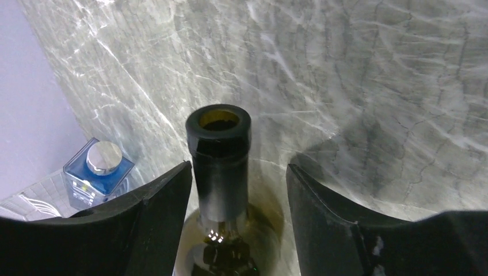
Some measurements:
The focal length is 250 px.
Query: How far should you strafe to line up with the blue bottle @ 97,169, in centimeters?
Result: That's 16.2 cm to the left.
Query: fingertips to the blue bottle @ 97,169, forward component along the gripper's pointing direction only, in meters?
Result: Estimated 0.067 m.
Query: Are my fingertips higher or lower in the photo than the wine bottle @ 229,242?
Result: In the photo, the fingertips appear higher than the wine bottle @ 229,242.
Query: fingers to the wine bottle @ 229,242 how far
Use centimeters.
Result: About 4.4 cm.
